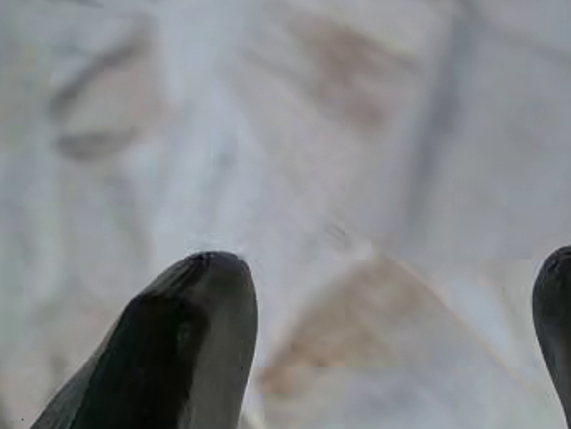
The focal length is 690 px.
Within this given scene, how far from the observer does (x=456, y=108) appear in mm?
936

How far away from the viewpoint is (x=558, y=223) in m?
0.821

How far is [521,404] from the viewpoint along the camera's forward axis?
0.781m

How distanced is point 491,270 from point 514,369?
128 millimetres

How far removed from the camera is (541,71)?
34.53 inches

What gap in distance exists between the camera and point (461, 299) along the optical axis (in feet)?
2.834

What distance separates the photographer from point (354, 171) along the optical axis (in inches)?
40.17

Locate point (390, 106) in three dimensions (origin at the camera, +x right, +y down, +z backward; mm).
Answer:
(157, -160, -1006)

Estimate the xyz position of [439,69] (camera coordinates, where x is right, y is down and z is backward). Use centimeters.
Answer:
(22.2, -20.9, -96.9)

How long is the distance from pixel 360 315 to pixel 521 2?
0.489 m

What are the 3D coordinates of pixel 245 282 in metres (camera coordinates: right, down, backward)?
(-0.006, 0.010, -0.100)

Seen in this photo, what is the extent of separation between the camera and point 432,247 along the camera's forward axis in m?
0.907

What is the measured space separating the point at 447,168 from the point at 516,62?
169 millimetres

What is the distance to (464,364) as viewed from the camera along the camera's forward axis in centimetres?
84.0

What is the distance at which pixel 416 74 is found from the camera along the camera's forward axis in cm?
99.1

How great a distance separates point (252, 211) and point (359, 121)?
23.9 cm

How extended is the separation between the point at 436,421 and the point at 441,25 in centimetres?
55.9

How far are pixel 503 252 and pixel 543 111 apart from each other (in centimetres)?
19.3
